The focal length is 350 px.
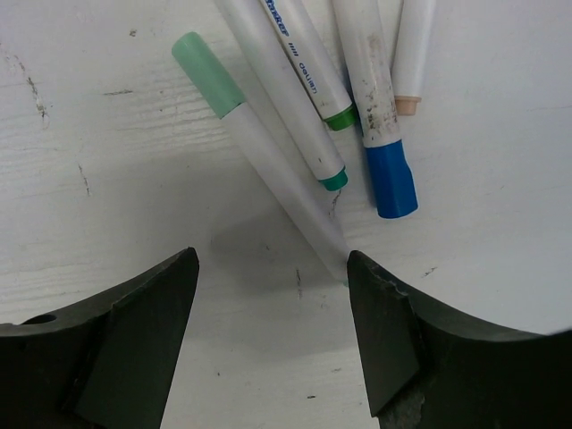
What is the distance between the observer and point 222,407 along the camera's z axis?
0.617 ft

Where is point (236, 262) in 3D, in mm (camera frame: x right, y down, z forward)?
(-23, 20, 163)

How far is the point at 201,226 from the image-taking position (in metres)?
0.156

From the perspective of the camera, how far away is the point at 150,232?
0.509 ft

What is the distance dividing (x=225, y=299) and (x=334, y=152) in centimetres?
8.6

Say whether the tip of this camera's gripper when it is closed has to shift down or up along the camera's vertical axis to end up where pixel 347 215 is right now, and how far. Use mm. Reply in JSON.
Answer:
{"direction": "up", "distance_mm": 18}

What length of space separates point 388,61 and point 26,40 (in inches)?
5.42

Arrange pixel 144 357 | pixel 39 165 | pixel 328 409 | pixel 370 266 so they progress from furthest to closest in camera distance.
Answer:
pixel 328 409
pixel 39 165
pixel 370 266
pixel 144 357

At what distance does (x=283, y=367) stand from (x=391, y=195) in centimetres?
10.6

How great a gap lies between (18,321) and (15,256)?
0.034 metres

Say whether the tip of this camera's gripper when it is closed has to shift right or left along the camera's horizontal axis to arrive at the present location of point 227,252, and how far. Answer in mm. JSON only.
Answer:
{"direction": "left", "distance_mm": 21}

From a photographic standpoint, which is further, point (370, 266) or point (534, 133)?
point (534, 133)

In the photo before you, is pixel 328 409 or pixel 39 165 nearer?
pixel 39 165

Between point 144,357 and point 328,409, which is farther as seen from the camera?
point 328,409

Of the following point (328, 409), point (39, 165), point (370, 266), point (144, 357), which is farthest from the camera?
point (328, 409)

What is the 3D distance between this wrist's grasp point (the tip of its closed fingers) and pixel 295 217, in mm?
22

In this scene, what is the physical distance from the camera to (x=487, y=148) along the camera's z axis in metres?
0.153

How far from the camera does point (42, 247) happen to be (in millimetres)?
154

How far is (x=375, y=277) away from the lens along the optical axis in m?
0.111

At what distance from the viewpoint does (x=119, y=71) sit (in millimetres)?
134

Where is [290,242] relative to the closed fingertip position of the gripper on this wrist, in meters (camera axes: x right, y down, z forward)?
(0.008, -0.006, 0.012)

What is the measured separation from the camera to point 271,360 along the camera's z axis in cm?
18.1

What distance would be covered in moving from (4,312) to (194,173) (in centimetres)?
11.4

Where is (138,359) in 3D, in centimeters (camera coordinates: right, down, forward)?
(-3.9, 3.7, 9.2)

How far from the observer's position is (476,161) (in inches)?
6.09

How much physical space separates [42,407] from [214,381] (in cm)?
13.3

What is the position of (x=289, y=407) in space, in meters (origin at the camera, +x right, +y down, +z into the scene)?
(0.002, 0.103, 0.191)
